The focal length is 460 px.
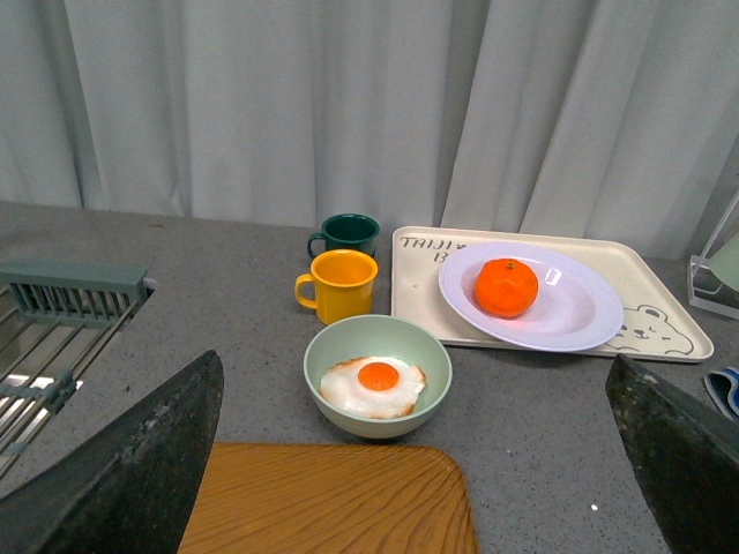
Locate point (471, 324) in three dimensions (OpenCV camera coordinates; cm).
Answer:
(11.8, 4.7, 52.8)

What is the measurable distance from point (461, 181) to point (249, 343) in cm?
39.1

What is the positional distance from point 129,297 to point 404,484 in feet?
1.45

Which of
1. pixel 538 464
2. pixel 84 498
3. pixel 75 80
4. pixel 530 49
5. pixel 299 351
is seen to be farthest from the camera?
pixel 75 80

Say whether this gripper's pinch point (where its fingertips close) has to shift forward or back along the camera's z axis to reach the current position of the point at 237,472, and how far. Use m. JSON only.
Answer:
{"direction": "forward", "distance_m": 0.266}

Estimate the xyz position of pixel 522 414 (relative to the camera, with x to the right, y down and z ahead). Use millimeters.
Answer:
(151, 129, 451)

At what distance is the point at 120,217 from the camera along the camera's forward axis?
76.7cm

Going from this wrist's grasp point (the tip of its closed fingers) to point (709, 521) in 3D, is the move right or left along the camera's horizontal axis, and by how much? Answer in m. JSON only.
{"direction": "right", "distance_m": 0.045}

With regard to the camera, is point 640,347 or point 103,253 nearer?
point 640,347

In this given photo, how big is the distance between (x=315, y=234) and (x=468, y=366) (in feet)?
0.85

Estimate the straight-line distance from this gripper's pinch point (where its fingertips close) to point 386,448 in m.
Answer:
0.32

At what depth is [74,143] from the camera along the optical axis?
73.4 centimetres

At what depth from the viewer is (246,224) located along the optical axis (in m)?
0.76

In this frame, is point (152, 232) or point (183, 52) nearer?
point (183, 52)

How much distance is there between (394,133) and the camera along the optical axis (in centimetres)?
65.9

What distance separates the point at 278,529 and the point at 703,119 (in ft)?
2.30

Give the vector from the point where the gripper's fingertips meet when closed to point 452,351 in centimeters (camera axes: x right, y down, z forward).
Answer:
(8.5, 5.9, 42.5)

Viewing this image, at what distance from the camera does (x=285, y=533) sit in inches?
12.96

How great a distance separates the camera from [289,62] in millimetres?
616

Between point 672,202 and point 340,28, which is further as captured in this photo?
point 672,202

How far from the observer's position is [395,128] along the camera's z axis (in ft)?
2.15

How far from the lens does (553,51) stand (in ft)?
1.94

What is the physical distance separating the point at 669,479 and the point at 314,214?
0.70 meters

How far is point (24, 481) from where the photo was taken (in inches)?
14.46

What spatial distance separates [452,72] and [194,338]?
0.48 m

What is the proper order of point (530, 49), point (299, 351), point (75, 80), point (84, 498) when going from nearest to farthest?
point (84, 498), point (299, 351), point (530, 49), point (75, 80)

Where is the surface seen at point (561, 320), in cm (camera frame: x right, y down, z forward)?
(24.4, 4.6, 58.1)
